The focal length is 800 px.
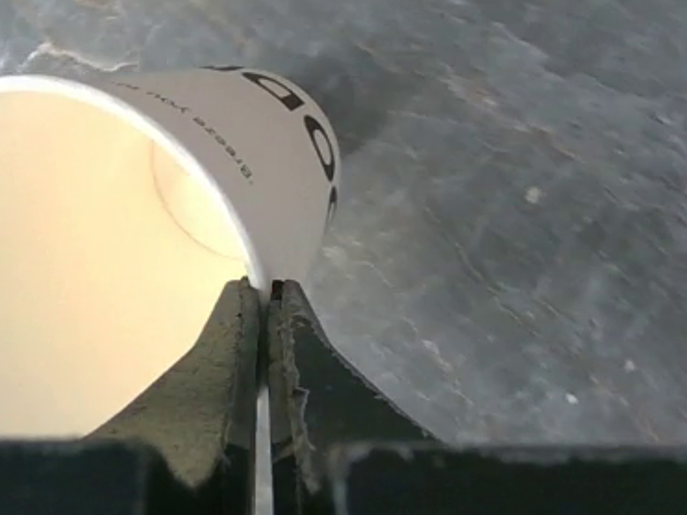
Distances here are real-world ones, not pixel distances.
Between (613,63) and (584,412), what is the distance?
128mm

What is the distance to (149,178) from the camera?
8.99 inches

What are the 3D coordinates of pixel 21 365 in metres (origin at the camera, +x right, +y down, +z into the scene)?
(-0.074, 0.025, 0.180)

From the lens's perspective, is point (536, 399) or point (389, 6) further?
point (536, 399)

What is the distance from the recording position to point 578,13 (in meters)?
0.27

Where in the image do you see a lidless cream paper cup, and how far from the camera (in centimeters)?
[86,225], 20.5 centimeters

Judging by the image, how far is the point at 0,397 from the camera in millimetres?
174

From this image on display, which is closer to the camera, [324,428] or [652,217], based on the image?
[324,428]

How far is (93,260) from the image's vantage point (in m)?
0.21

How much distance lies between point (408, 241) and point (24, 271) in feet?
0.49

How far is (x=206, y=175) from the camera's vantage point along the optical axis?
0.440 feet

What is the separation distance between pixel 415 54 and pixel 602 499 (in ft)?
0.84

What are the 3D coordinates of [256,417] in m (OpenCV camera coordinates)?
(-0.009, 0.017, 0.086)

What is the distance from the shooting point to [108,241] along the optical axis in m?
0.21

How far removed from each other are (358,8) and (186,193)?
9.4cm

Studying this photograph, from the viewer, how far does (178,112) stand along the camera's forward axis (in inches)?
5.73

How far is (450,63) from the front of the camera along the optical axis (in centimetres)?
27.6

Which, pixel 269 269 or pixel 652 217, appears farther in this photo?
pixel 652 217
